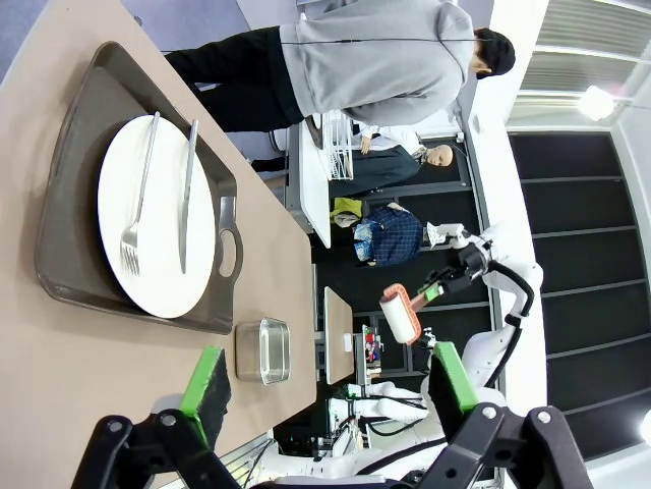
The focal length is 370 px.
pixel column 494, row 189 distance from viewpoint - 3.9 metres
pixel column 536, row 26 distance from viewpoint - 2.4 metres
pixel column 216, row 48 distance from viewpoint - 1.1 metres
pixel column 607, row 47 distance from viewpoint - 2.5 metres
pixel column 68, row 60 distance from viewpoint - 0.3 metres
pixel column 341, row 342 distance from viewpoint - 2.5 metres
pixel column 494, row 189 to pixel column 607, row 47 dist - 2.1 metres
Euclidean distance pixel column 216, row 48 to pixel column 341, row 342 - 2.0 metres
